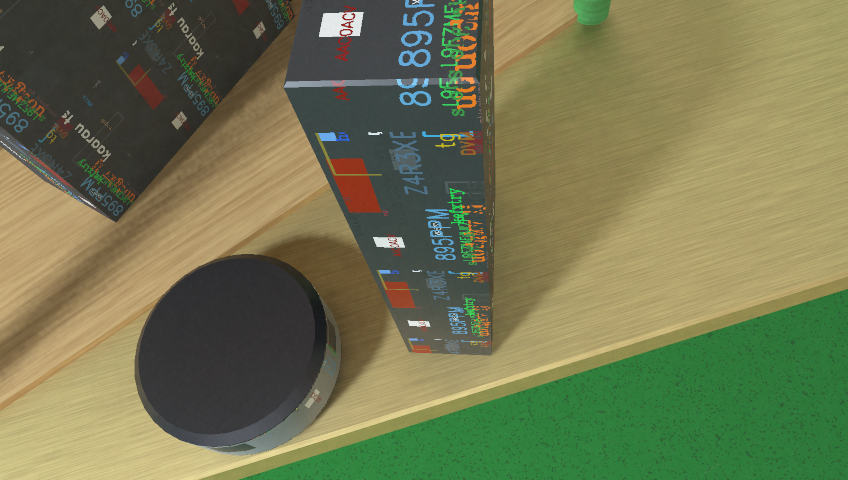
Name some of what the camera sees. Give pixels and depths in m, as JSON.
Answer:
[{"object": "box", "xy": [408, 152], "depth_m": 0.135}]

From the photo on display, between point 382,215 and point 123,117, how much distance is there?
0.669 feet

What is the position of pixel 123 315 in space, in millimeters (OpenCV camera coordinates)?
(-150, 38, 301)

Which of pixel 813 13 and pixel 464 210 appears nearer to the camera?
pixel 464 210

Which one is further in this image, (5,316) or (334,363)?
(5,316)

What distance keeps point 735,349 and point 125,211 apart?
1.075m

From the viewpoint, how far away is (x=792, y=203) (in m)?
0.293

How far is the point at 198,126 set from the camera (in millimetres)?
349

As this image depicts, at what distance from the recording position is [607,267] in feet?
0.948

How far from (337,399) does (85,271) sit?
153 millimetres

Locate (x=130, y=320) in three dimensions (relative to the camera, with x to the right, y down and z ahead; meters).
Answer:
(-0.147, 0.040, 0.303)

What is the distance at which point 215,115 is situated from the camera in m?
0.353

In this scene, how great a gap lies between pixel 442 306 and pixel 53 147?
0.195 metres

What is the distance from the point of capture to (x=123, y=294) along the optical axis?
12.06 inches

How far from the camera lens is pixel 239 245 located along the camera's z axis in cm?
31.4

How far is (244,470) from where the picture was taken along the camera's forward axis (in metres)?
0.278

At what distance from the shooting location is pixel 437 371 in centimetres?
27.6

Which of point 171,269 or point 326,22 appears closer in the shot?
point 326,22
